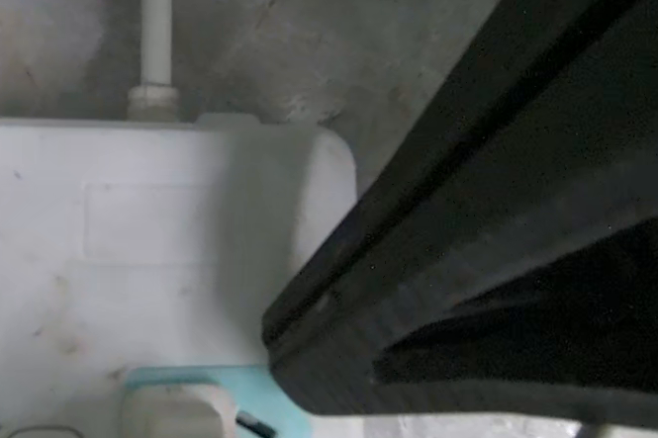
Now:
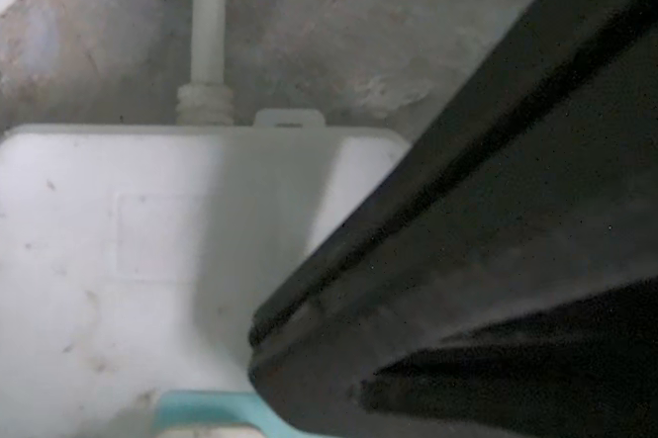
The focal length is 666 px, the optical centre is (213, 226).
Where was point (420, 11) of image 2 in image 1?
[331, 36]
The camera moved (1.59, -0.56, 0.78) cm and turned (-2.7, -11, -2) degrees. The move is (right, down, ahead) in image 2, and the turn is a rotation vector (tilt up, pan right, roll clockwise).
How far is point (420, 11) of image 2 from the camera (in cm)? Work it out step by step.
Same point in image 1: (331, 36)
Lens distortion: small, but non-square pixels can throw off triangulation
Depth by eye ~ 14.3 cm
